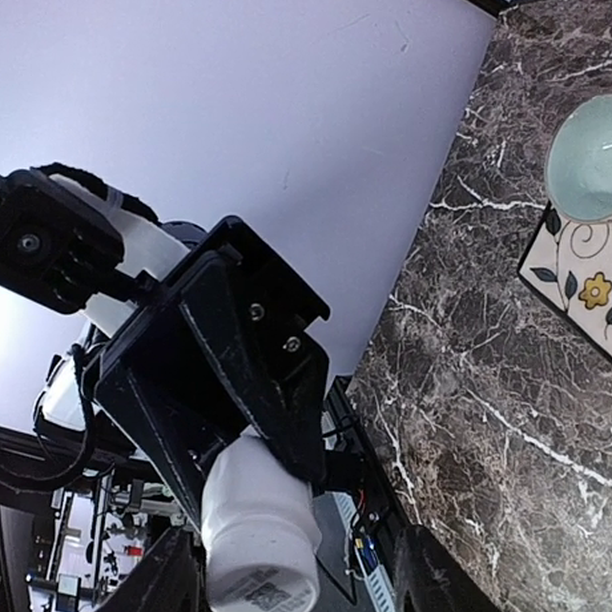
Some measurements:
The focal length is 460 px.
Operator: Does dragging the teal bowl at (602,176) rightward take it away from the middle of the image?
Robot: yes
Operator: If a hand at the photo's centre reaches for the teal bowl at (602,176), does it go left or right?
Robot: right
